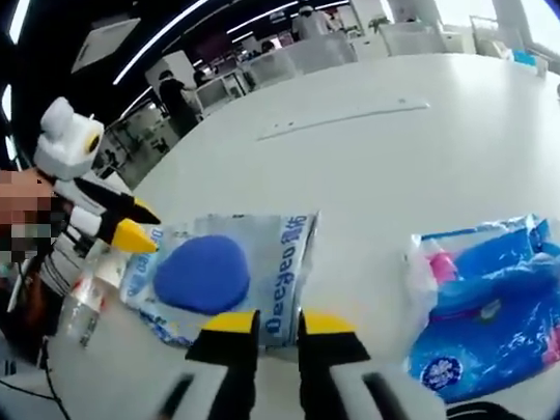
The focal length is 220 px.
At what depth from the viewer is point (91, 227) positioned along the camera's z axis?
0.146 metres

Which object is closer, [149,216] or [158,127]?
[149,216]

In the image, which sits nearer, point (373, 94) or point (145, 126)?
point (373, 94)

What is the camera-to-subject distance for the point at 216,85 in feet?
7.743

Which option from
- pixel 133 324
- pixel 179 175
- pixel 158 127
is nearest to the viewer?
pixel 133 324

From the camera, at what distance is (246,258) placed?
16.7 cm

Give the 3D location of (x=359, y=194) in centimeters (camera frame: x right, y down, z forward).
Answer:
(7.0, -1.4, 18.3)

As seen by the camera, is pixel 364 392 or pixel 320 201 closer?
pixel 364 392

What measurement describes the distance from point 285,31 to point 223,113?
2.609 m

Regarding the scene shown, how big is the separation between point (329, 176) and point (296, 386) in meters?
0.187

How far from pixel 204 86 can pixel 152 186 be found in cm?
240.7

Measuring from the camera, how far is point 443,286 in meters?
0.064

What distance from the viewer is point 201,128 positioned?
28.42 inches

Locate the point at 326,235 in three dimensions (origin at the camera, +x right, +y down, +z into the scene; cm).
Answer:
(3.6, 2.0, 16.6)

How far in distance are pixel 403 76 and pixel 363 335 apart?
0.538 metres

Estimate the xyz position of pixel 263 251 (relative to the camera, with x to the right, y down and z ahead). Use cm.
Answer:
(-1.2, 3.1, 16.3)

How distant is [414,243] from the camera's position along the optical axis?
117 millimetres

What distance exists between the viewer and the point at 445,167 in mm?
160

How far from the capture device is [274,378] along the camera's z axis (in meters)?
0.101

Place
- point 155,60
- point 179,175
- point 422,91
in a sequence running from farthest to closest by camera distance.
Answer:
1. point 155,60
2. point 179,175
3. point 422,91

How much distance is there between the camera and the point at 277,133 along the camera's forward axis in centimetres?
36.2

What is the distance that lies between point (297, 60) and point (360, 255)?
1378 mm

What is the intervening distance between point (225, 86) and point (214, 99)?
22.9 centimetres
